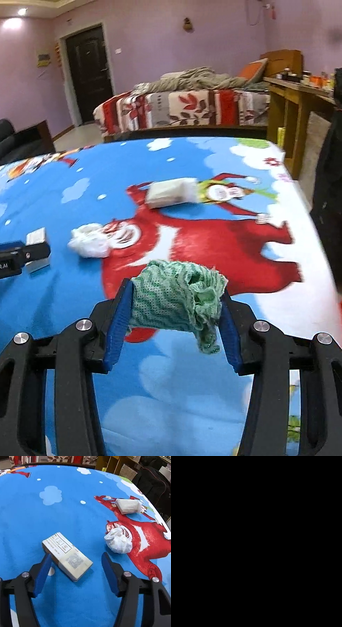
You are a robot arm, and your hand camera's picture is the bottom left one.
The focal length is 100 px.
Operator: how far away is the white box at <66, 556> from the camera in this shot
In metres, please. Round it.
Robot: Estimated at 0.12 m.
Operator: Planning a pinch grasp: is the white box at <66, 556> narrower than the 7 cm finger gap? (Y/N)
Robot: Y.
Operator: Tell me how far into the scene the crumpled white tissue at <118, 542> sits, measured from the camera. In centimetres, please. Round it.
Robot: Maybe 14 cm.
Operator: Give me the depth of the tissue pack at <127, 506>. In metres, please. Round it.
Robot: It's 0.22 m away.
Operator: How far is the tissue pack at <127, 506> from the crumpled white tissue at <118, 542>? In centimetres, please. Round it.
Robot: Roughly 13 cm in a straight line.
